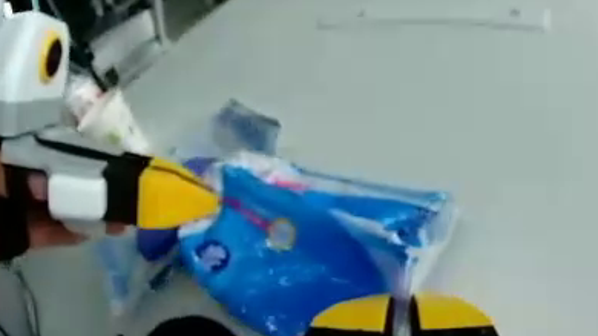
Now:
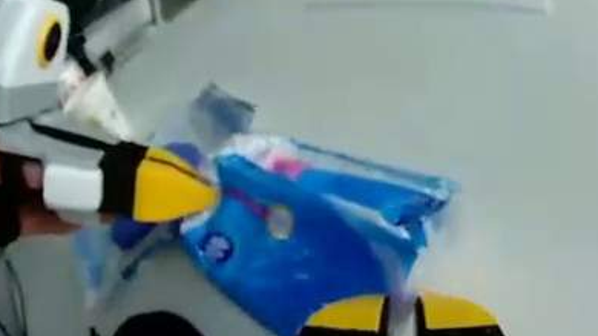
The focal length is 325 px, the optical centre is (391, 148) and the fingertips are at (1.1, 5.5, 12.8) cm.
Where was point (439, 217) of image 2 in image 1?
[433, 227]
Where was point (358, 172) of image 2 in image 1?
[359, 190]
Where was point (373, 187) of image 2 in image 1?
[374, 203]
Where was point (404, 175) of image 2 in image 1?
[403, 192]
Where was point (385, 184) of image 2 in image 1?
[385, 200]
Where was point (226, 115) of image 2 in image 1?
[252, 132]
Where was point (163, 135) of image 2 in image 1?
[185, 150]
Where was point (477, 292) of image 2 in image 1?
[478, 293]
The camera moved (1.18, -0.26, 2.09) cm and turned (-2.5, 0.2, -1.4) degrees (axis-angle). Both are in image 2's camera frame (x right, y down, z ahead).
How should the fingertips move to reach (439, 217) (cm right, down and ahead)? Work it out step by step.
Match in image 1: (433, 227)
Lens distortion: too large to triangulate
Estimated depth ≈ 16.4 cm
Right of the camera = (x − centre x) × depth / focal length = (439 − 391) × 16.4 / 325 = 2.4 cm
Down from the camera = (y − centre y) × depth / focal length = (217 − 148) × 16.4 / 325 = 3.5 cm
From the fingertips = (right, down, depth) − fingertips = (2.4, 3.5, 16.4) − (1.1, 5.5, 12.8) = (1.3, -2.0, 3.6) cm
Between the fingers? no
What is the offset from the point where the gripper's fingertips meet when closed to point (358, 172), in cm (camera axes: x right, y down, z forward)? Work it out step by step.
Match in image 1: (359, 190)
Lens distortion: small
With the camera's turn undone = (359, 190) rotated by (2.5, -0.2, 1.4) degrees = (357, 175)
Disparity in y = 175 − 172 = 3 px, too small to triangulate
Estimated depth ≈ 17.9 cm
Right of the camera = (x − centre x) × depth / focal length = (358 − 391) × 17.9 / 325 = -1.8 cm
Down from the camera = (y − centre y) × depth / focal length = (172 − 148) × 17.9 / 325 = 1.3 cm
From the fingertips = (right, down, depth) − fingertips = (-1.8, 1.3, 17.9) − (1.1, 5.5, 12.8) = (-2.9, -4.2, 5.1) cm
Between the fingers? no
